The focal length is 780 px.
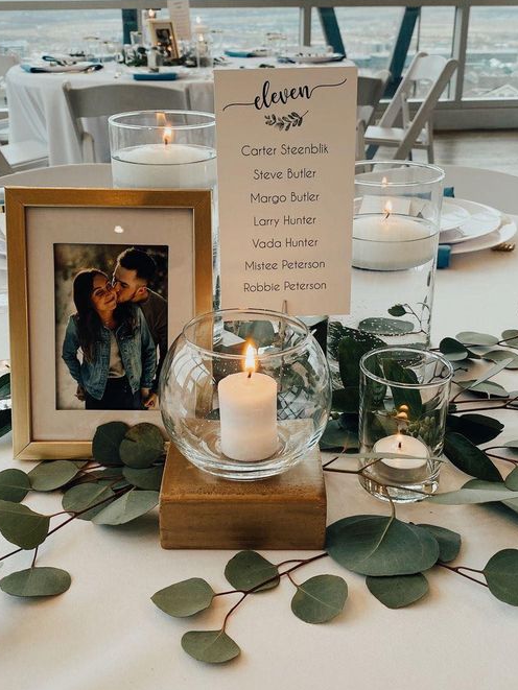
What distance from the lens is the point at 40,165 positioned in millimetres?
3217

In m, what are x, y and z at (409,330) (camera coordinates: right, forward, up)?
(0.14, 0.74, 0.01)

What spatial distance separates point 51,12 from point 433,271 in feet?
18.7

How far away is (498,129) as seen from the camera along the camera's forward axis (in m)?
6.13

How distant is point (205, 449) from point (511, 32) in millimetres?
6474

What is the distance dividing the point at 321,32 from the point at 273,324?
232 inches

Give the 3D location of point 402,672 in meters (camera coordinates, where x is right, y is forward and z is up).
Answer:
(0.08, 0.45, -0.19)

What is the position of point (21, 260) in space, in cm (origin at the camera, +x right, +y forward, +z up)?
(-19, 61, 7)

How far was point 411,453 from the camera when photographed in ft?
1.94

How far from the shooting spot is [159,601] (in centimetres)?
48

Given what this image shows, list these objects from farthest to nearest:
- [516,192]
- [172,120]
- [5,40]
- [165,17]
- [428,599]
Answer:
[5,40], [165,17], [516,192], [172,120], [428,599]

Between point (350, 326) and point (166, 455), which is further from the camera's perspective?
point (350, 326)

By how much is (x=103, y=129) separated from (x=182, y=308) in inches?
113

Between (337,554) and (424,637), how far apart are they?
77 mm

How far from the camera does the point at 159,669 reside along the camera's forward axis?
453 millimetres

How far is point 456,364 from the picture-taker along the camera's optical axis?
0.78 meters

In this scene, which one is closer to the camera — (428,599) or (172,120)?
(428,599)

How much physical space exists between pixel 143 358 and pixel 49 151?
108 inches

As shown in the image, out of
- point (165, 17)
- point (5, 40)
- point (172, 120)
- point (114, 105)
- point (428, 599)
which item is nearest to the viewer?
point (428, 599)

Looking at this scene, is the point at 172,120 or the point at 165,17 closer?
the point at 172,120

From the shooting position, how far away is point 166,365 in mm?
546

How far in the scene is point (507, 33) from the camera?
241 inches

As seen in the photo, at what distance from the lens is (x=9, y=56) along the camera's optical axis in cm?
397
